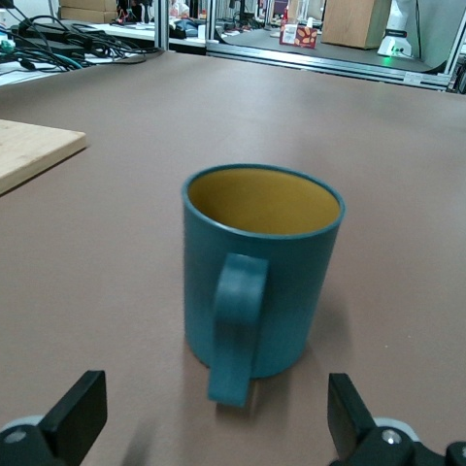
If you cut the photo in half but wanted to keep the part of the cutting board near 3,152, which half would you keep, right or left?
Options: left | right
-> left
If the cutting board near 3,152 were pushed directly toward the centre of the photo, which way would it move in the image, right or left?
Options: left | right
-> right
